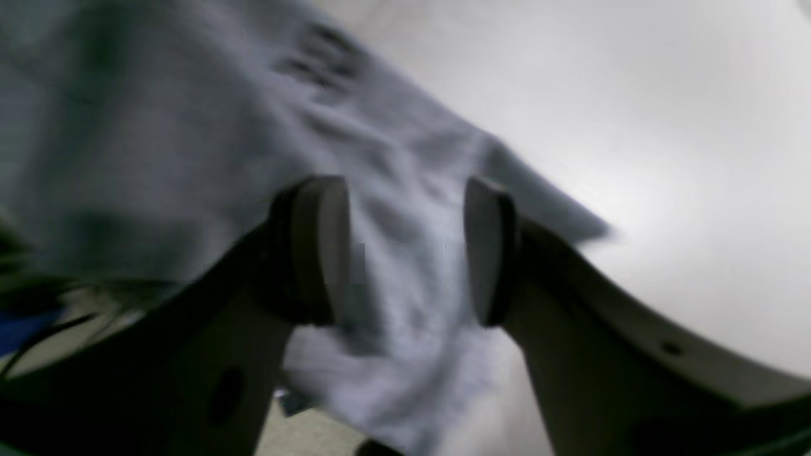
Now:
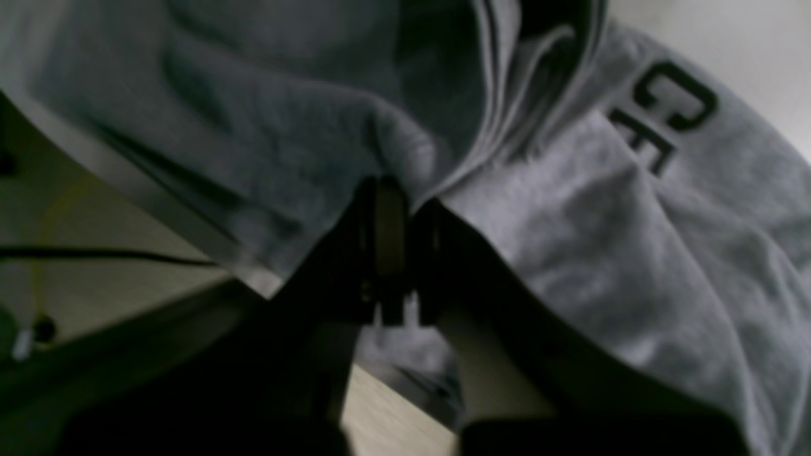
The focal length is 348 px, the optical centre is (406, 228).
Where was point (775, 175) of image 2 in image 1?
[367, 89]
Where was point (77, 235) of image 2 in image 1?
out of view
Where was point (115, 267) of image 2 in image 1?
out of view
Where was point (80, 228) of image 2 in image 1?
out of view
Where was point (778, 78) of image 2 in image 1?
[366, 24]
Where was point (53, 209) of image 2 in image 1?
out of view
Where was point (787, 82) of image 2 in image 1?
[372, 27]
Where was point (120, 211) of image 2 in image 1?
out of view
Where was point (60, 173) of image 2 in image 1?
out of view
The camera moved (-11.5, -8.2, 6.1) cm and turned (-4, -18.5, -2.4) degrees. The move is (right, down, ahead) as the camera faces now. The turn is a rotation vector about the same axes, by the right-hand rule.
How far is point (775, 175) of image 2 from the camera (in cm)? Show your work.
Same point in image 1: (367, 89)
Lens distortion: small
Corrected for the turn = (367, 89) rotated by (4, 18.5, 2.4) degrees = (488, 58)
Parallax in x = 488 - 775 = -287 px
Pixels from centre = 488 - 406 = 82 px
Depth = (focal length × move right - pixels from centre × move ahead) / parallax = (348 × (-11.5) - 82 × 6.1) / (-287) = (-4002 - 500.2) / (-287) = -4502.2 / (-287) = 15.7 cm
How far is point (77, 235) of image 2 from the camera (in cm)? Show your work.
Same point in image 1: out of view, so can't triangulate
Depth ≈ 104.9 cm
